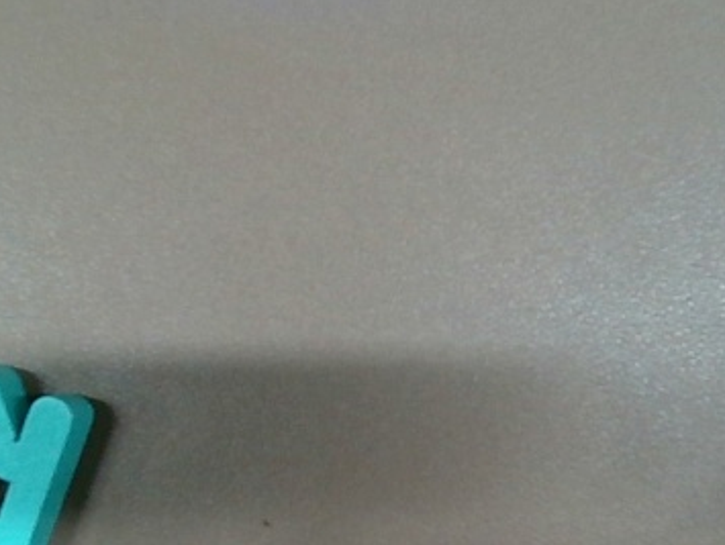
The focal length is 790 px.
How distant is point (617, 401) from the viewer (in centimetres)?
14.5

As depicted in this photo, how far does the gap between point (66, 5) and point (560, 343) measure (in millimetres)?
120

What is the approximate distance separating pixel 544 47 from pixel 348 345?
6.9cm

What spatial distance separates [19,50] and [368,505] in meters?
0.12

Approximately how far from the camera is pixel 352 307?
154 millimetres

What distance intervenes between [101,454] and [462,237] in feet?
0.27

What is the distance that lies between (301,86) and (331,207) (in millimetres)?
25

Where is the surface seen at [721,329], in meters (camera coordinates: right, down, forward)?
(0.068, 0.011, 0.145)

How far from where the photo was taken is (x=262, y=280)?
157mm

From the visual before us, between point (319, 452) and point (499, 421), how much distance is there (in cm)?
3.5

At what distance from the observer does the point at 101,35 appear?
167 mm

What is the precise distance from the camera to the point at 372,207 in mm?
156

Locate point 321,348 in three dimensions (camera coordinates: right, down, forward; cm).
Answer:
(-0.8, 1.5, 15.4)

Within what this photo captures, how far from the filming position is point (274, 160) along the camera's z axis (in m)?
0.16

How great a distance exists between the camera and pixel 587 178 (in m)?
0.15

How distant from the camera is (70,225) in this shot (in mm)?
163

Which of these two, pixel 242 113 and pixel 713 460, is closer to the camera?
pixel 713 460

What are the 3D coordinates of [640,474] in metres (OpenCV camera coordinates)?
(0.052, 0.038, 0.143)

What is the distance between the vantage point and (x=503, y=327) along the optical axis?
150 millimetres
